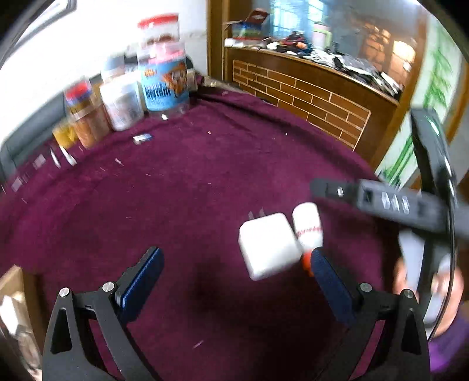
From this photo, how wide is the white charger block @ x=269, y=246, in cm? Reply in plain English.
To grasp the white charger block @ x=269, y=246, the gripper must open about 5.1 centimeters.
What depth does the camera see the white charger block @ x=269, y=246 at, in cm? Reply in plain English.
The depth of the white charger block @ x=269, y=246 is 15.3 centimeters.
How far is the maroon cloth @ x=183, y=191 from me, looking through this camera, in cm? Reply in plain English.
The distance from the camera to the maroon cloth @ x=183, y=191 is 21.8 centimeters.
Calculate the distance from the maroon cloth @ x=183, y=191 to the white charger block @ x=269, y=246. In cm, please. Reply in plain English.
The segment joining the maroon cloth @ x=183, y=191 and the white charger block @ x=269, y=246 has a length of 12.5 centimeters.
